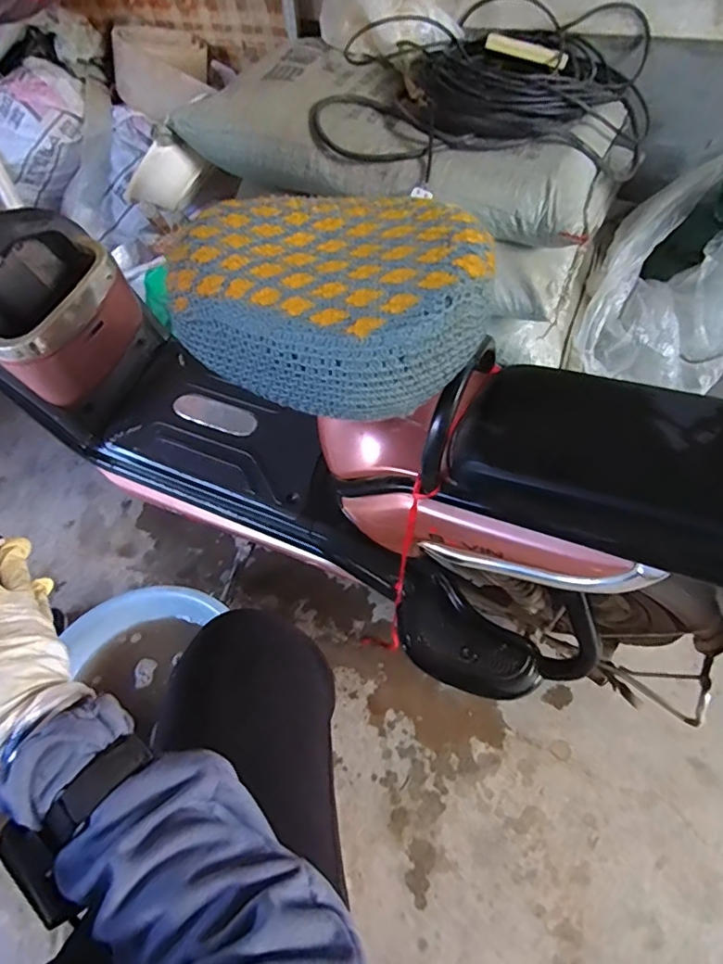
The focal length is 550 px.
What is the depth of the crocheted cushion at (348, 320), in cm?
48.7
